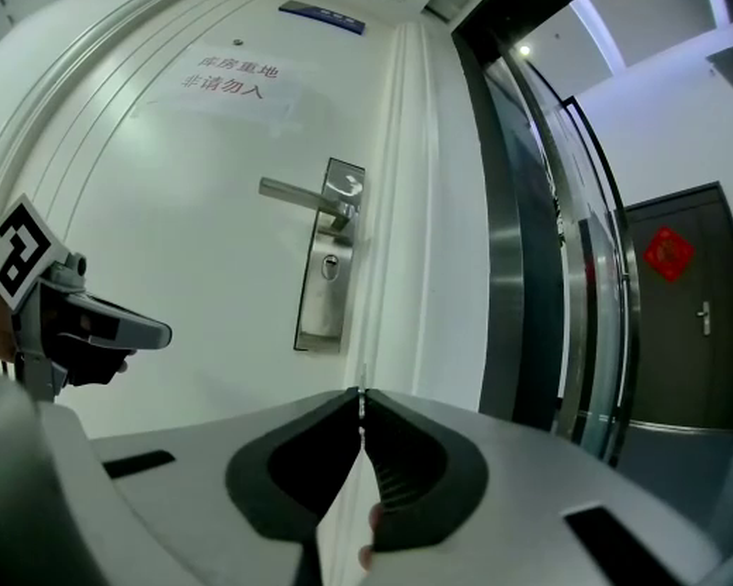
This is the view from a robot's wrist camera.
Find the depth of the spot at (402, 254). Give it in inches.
13.1
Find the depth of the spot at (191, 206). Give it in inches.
9.8
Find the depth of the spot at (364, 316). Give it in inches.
12.6
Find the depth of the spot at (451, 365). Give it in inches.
14.7
